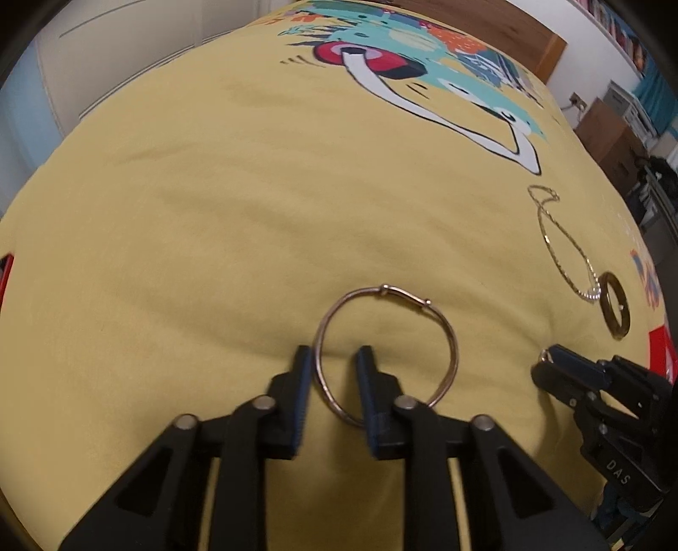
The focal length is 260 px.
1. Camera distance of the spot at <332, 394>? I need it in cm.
About 10.6 cm from the camera.
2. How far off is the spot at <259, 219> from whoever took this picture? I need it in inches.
Roughly 5.4 in from the viewpoint.
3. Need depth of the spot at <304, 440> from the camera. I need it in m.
I'd say 0.096 m.
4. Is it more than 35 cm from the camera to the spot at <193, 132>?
No.
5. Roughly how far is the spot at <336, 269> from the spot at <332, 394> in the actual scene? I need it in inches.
2.4 in
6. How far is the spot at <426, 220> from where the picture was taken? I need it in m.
Maybe 0.149 m.
